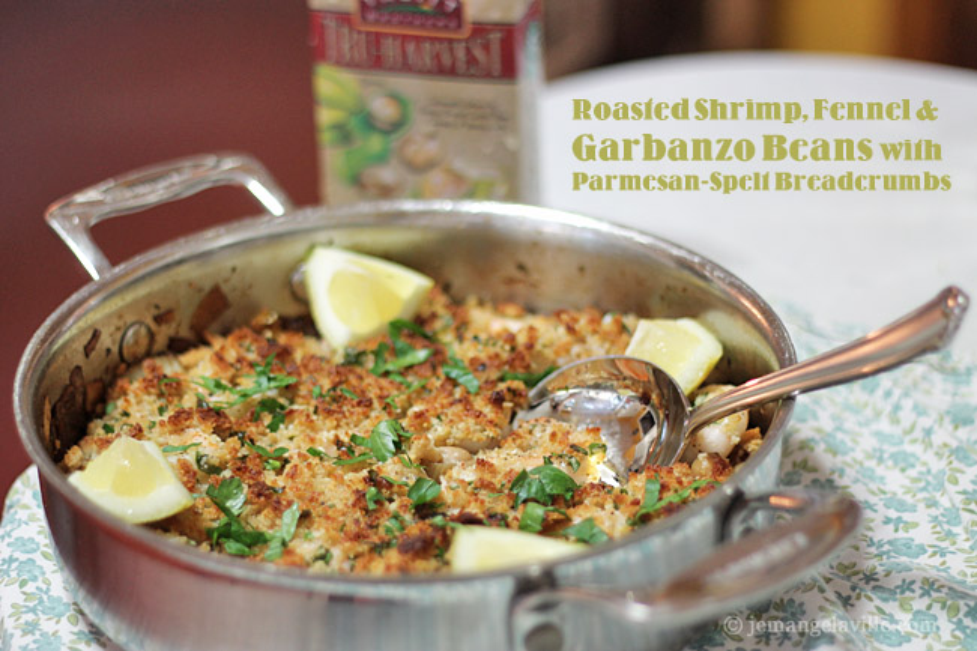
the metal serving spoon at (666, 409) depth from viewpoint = 65.3 centimetres
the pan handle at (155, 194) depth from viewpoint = 72.2 centimetres
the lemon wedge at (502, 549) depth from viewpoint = 55.1 centimetres
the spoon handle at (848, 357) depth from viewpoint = 58.0 centimetres
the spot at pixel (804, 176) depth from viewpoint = 90.9 centimetres
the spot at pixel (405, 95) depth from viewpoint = 84.2 centimetres
